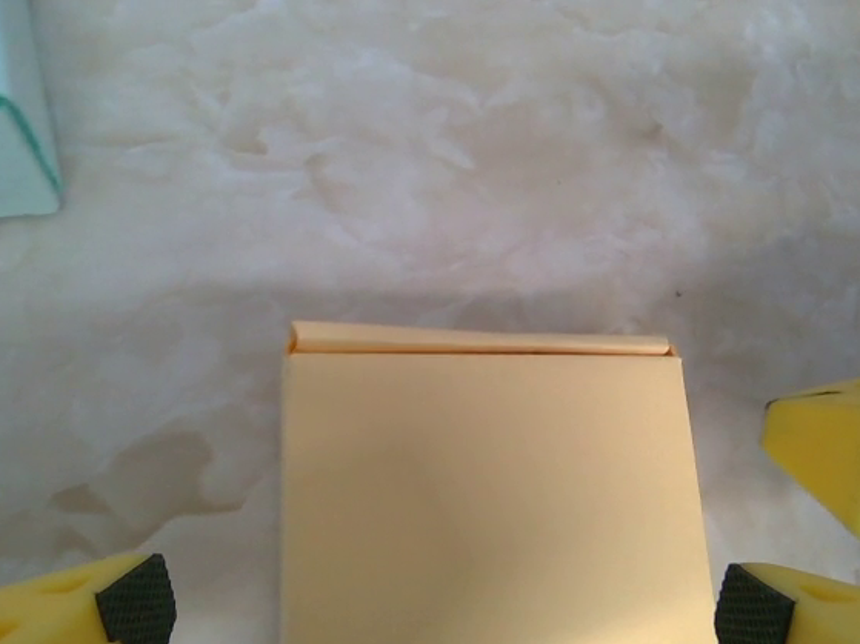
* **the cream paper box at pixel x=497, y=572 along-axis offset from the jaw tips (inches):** 1.2
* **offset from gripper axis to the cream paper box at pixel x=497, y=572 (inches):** right by 0.5, then down by 1.1
